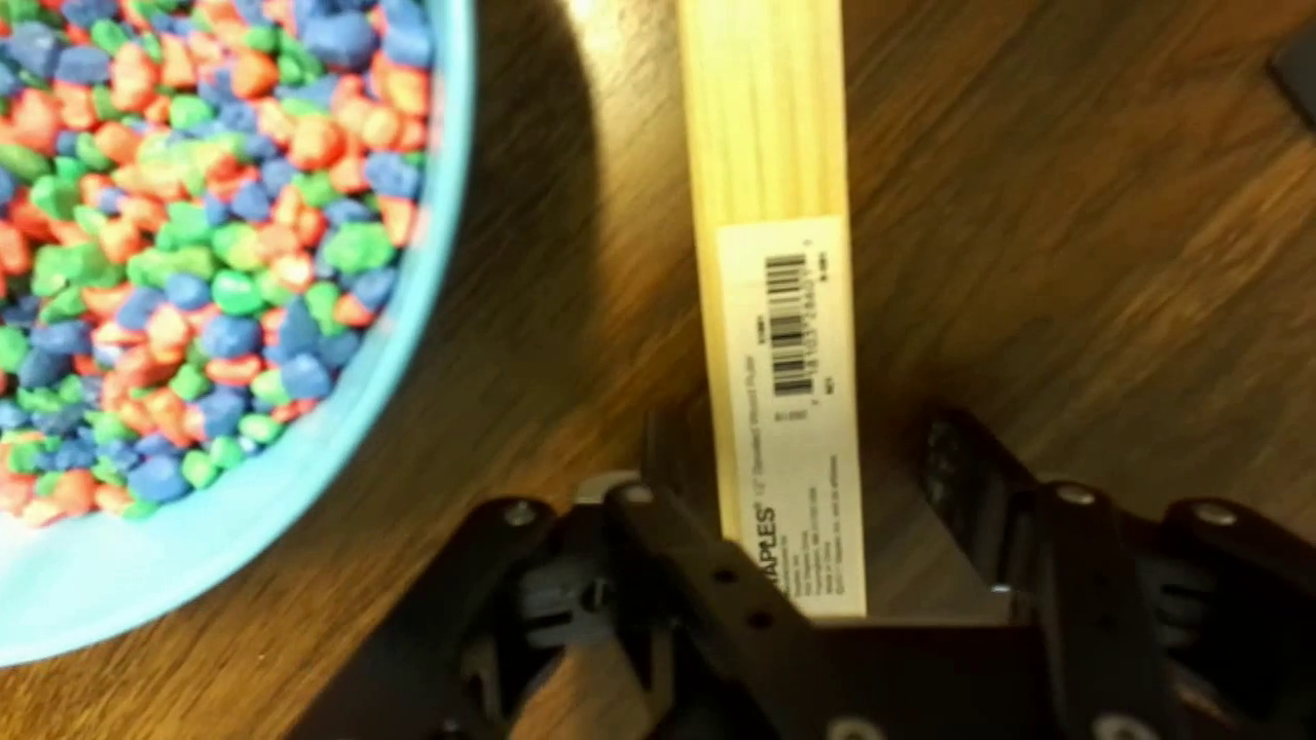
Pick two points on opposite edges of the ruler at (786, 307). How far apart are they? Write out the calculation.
Real span ≈ 3.1 cm
Edge pixels: (702, 311), (852, 305)
Apparent span = √((852 − 702)² + (311 − 305)²) = 150 px
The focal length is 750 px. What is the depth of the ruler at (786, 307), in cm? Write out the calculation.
Distance from the camera = focal length × real span / apparent span = 750 × 3.1 / 150 = 15.5 cm
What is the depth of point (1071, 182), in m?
0.155
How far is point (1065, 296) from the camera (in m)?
0.161
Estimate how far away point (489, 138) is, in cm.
15.4
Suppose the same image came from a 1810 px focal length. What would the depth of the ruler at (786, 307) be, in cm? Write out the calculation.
Distance from the camera = focal length × real span / apparent span = 1810 × 3.1 / 150 = 37.4 cm
